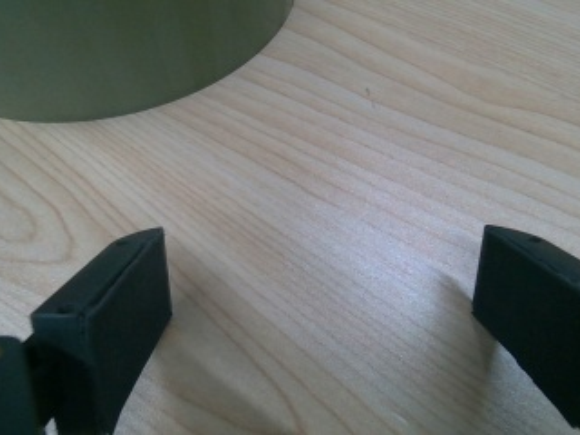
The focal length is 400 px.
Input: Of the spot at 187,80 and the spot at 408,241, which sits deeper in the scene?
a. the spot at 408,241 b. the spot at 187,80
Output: b.
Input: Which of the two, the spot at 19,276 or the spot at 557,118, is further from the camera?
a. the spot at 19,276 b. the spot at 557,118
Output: b.
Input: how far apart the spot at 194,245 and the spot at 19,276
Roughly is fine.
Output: 2 inches
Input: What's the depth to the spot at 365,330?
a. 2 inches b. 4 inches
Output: b.
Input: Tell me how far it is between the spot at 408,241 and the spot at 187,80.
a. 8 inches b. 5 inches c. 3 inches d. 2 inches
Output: c.
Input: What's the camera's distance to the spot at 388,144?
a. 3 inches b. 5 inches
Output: b.
